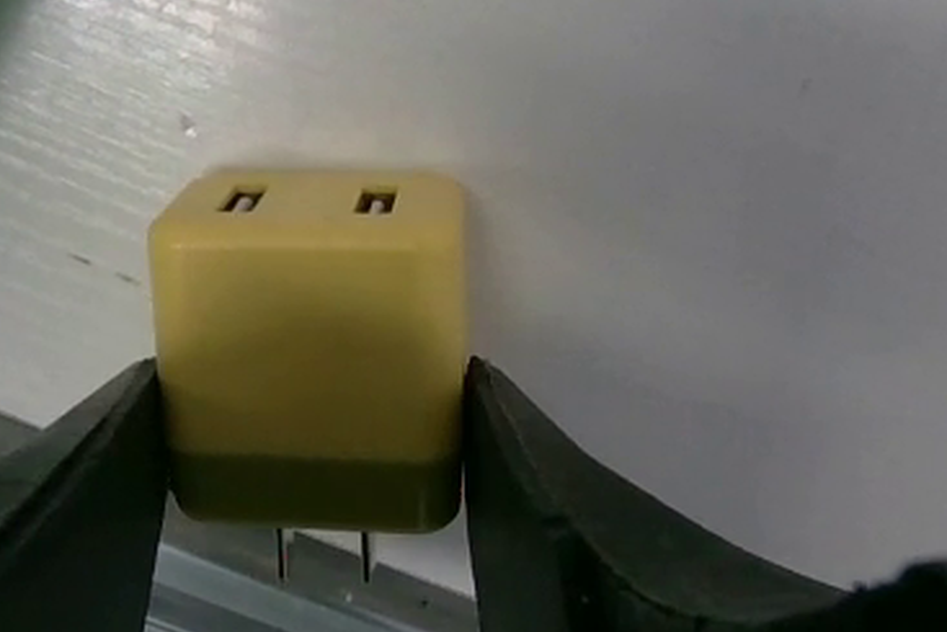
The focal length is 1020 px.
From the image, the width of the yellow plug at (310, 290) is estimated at 4 centimeters.
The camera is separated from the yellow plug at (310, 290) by 13 centimeters.
